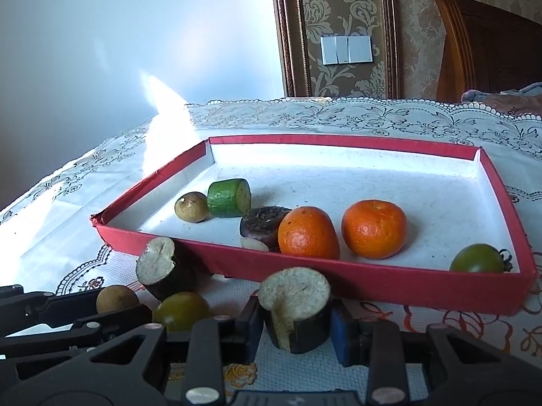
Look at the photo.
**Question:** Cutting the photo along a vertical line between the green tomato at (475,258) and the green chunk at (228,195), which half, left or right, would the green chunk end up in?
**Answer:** left

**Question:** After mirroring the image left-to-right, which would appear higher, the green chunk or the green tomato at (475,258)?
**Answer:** the green chunk

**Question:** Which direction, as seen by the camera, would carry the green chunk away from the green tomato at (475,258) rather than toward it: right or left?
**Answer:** left

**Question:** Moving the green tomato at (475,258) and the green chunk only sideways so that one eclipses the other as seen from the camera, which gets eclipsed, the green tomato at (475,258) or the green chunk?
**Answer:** the green chunk

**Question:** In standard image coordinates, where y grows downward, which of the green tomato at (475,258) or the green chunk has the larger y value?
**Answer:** the green tomato

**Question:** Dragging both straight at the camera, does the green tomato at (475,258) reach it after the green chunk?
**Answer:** no

